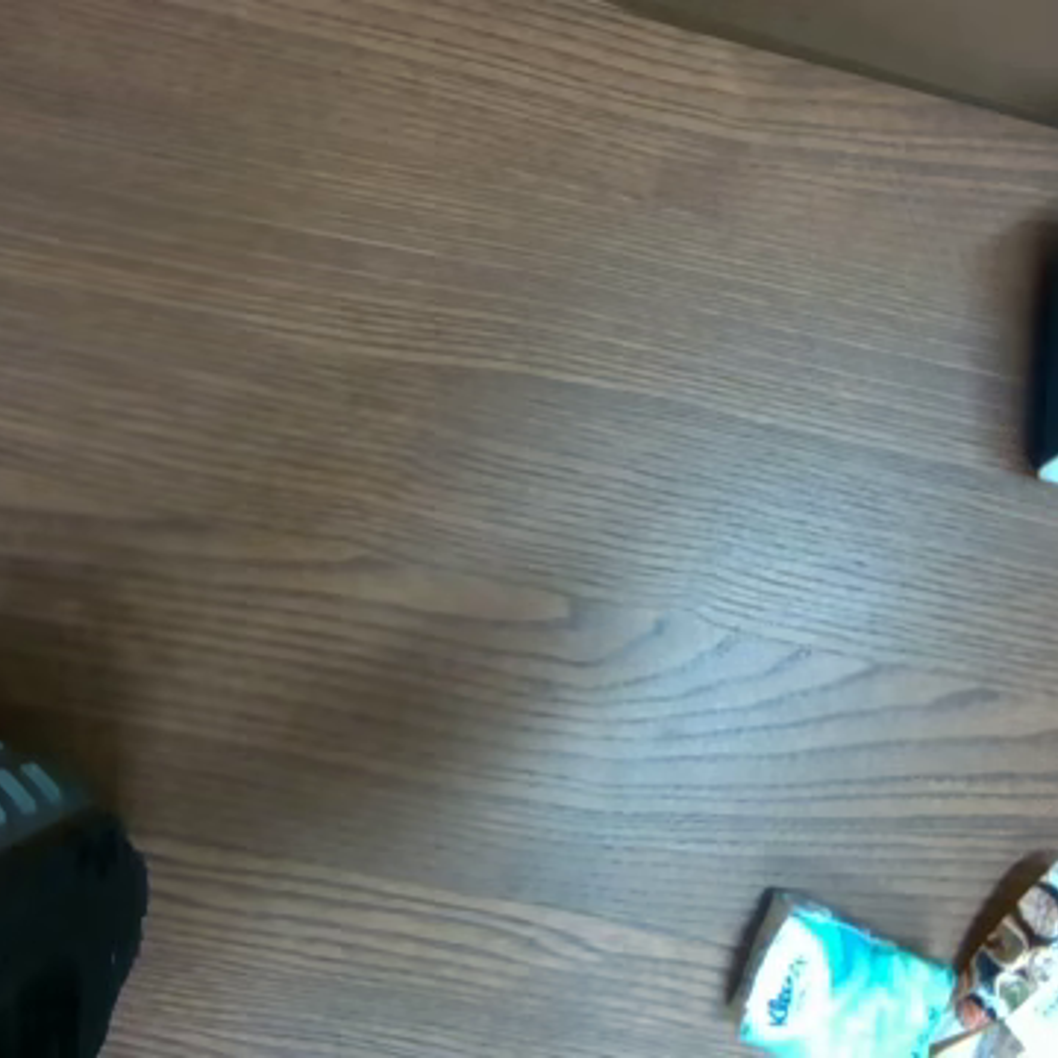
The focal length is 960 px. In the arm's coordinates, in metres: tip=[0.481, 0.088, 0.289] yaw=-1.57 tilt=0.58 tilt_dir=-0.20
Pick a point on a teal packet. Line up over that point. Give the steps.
Teal packet: pixel (841, 997)
Where the gripper would land: (529, 692)
Error right in the picture ~ 0.119 m
Error up in the picture ~ -0.113 m
Picture right, in the arm's axes = (cos(yaw), sin(yaw)) = (cos(-1.57), sin(-1.57)) = (0.001, -1.000)
Picture up, in the arm's axes = (-sin(yaw), cos(yaw)) = (1.000, 0.001)
Move = error right * picture right + error up * picture up = 0.119 * (0.001, -1.000) + (-0.113) * (1.000, 0.001) = (-0.113, -0.119) m
Target = tip + move = (0.481, 0.088) + (-0.113, -0.119) = (0.368, -0.031) m
Length of the move = sqrt((-0.113)**2 + (-0.119)**2) = 0.164 m
Lined up to begin with (within 0.02 m)? 0.164 >= 0.02, so no
